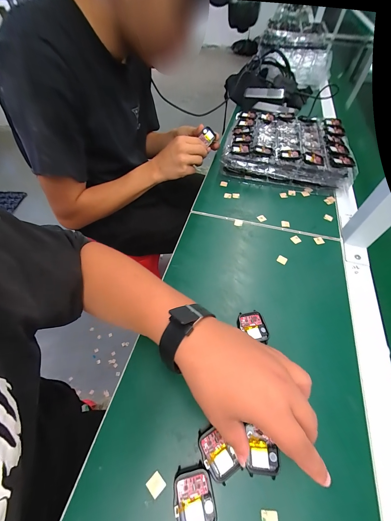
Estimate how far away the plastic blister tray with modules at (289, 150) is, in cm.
55.2
